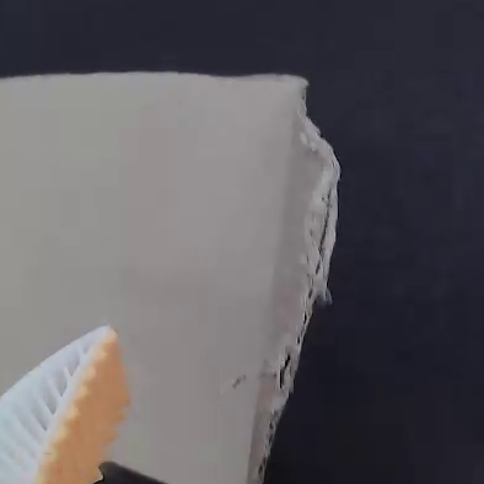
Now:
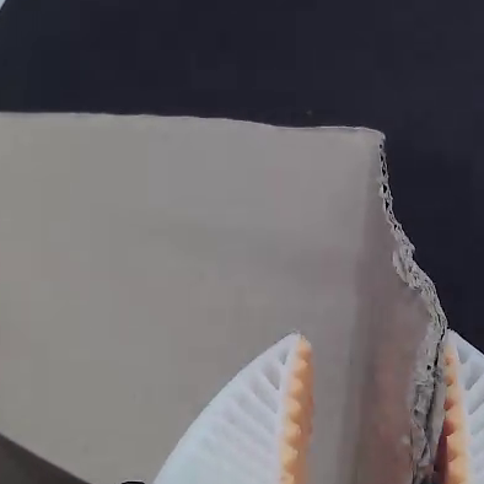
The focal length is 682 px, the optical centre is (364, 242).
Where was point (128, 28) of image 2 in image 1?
[83, 36]
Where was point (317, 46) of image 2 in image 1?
[258, 50]
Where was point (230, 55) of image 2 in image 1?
[177, 60]
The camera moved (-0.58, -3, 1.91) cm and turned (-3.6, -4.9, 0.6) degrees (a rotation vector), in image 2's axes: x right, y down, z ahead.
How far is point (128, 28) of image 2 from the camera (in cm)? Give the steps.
Same point in image 1: (83, 36)
Lens distortion: too large to triangulate
Estimated depth ≈ 46.4 cm
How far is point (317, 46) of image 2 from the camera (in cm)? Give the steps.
Same point in image 1: (258, 50)
Lens distortion: too large to triangulate
Estimated depth ≈ 39.0 cm
